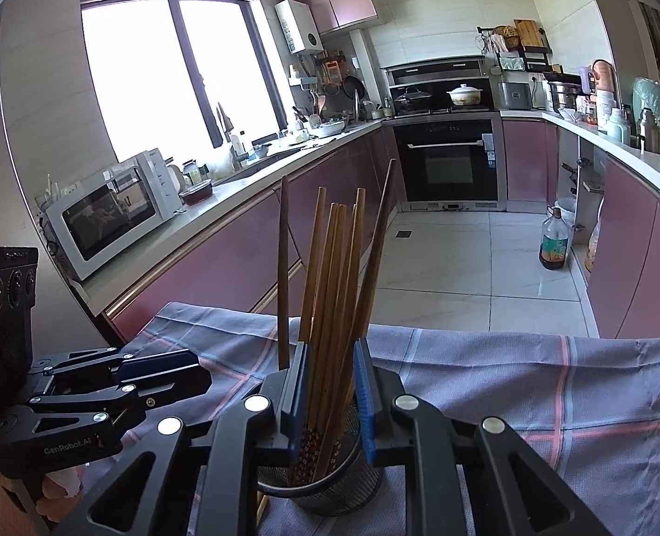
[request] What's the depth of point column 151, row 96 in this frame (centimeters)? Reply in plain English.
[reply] In this image, the depth of point column 151, row 96 is roughly 111.3 cm.
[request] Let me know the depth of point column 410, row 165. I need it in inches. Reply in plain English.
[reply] From where the picture was taken, point column 410, row 165 is about 83.2 in away.
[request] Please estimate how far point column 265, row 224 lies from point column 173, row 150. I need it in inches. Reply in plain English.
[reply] Point column 265, row 224 and point column 173, row 150 sit about 33.9 in from each other.
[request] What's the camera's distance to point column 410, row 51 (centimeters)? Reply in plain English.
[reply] In camera coordinates, point column 410, row 51 has a depth of 196.4 cm.
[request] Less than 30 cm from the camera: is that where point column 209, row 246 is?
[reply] No.
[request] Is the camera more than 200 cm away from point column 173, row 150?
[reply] No.
